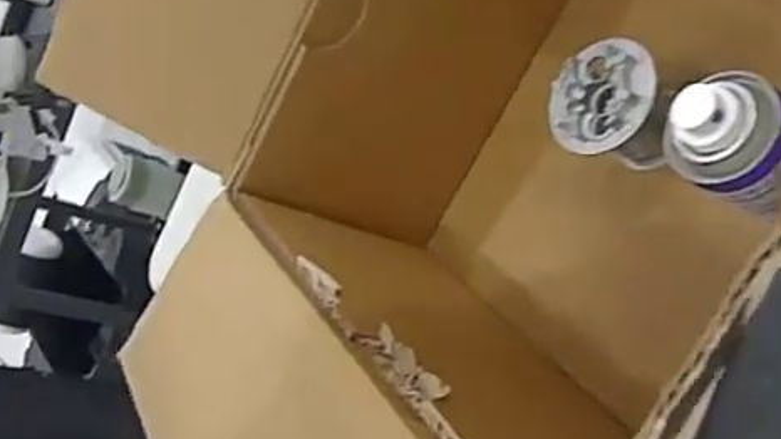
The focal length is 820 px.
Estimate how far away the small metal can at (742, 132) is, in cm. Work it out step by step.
True size ≈ 4.3 cm
Endpoints: (713, 192), (768, 82)
Size in the image = √((768 − 713)² + (192 − 82)²) = 123 px
Distance = focal length × true size / size in the image = 820 × 4.3 / 123 = 28.7 cm
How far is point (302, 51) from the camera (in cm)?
42.9
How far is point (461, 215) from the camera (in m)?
0.531
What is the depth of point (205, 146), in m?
0.454
